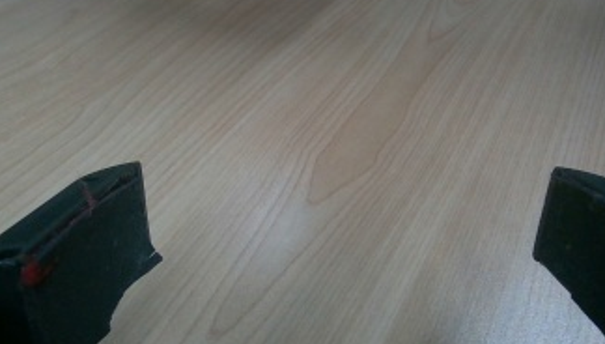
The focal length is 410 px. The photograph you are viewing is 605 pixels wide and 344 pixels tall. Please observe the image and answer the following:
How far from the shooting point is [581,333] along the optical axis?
12.2 centimetres

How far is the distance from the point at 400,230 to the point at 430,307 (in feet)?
0.097

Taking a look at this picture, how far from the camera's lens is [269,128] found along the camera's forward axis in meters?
0.188

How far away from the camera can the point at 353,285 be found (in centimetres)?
13.7

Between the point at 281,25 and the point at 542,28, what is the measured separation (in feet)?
0.497

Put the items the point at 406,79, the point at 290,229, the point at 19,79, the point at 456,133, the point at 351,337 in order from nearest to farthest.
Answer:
1. the point at 351,337
2. the point at 290,229
3. the point at 456,133
4. the point at 406,79
5. the point at 19,79

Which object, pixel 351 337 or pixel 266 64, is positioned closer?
pixel 351 337

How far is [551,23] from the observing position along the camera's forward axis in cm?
23.1

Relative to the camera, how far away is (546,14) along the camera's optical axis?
238 mm

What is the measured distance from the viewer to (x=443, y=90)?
0.650 feet

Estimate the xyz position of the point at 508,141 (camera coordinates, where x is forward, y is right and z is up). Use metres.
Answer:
(0.175, 0.090, 0.013)

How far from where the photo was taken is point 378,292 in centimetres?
13.4

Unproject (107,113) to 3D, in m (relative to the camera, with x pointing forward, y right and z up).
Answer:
(0.203, -0.098, 0.030)

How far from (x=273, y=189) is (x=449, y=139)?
80 mm

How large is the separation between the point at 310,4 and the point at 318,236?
0.173 metres

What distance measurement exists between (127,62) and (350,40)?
5.02 inches

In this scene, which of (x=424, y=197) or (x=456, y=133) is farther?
(x=456, y=133)

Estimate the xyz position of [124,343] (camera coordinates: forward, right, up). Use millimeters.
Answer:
(129, -56, -54)

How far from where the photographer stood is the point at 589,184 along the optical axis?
7.6cm

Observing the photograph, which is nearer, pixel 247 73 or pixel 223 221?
pixel 223 221

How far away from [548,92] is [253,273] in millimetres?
163

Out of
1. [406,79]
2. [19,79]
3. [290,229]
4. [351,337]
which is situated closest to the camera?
[351,337]

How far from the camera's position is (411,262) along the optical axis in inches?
5.53
